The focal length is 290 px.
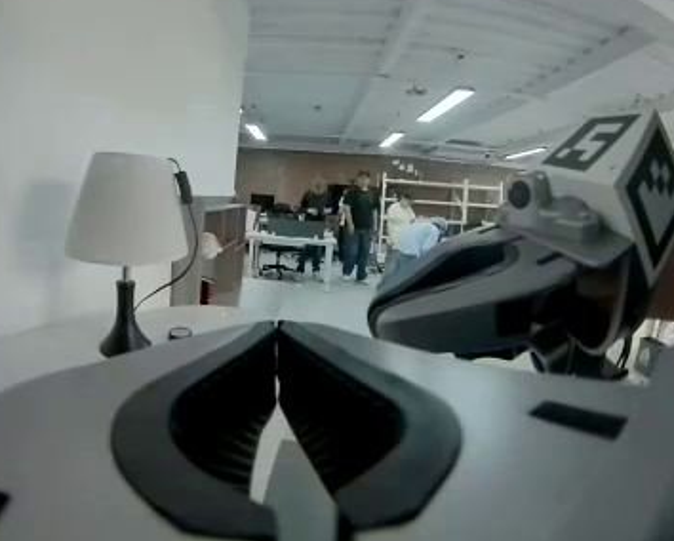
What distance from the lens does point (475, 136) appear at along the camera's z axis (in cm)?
418.6

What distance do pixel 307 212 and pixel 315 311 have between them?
1.476 meters

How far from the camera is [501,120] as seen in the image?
11.876ft

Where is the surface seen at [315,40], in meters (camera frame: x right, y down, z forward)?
(-0.118, -2.109, 2.115)

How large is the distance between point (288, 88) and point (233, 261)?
106.85 inches

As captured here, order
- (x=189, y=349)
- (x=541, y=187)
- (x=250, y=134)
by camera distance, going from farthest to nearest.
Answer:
(x=250, y=134) > (x=541, y=187) > (x=189, y=349)

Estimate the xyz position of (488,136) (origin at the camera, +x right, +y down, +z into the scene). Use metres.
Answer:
(2.558, -2.006, 4.210)

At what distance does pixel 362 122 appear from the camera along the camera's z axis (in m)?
4.102

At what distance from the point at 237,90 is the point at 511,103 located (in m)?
3.562

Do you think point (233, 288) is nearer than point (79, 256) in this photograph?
No

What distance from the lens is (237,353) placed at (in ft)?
0.296

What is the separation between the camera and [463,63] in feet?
8.026

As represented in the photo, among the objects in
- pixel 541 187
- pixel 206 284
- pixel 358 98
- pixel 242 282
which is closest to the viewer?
pixel 541 187

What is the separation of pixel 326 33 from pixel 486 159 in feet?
11.316

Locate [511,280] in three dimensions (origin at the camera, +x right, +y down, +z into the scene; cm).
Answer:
(8.3, 0.8, 13.6)

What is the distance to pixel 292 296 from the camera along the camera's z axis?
3.765 m

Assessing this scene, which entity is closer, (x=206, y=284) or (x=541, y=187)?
(x=541, y=187)

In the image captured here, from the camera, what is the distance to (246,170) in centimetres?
423.3

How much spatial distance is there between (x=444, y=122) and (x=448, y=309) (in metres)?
4.691

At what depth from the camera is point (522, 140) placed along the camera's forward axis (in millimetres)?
4186

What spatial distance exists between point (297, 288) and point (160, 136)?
130.93 inches

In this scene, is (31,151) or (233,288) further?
(233,288)

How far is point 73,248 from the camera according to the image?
325 mm
